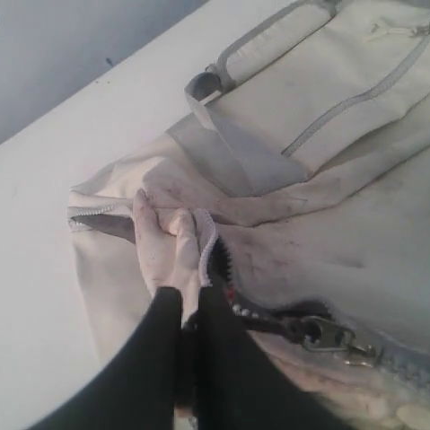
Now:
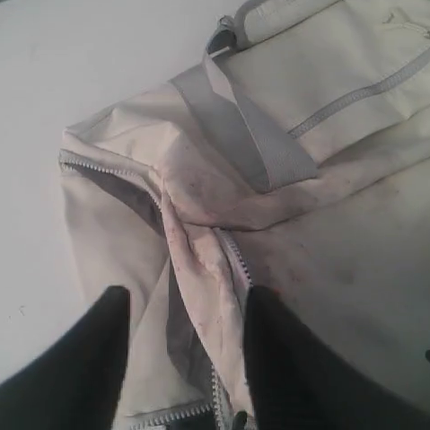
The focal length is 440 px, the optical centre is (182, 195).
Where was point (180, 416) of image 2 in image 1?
out of view
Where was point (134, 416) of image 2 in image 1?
out of view
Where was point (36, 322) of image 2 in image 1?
out of view
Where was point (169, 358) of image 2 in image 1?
out of view
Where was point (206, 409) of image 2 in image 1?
out of view
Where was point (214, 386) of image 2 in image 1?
out of view
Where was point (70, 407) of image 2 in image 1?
on the gripper
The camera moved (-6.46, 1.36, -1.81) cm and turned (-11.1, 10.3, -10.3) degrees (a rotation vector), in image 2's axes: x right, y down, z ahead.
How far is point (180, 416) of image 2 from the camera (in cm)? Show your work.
Match in image 1: out of view, so can't triangulate
Depth by eye ≈ 31.5 cm
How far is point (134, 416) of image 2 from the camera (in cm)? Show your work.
Match in image 1: out of view, so can't triangulate
Depth by eye ≈ 32.7 cm
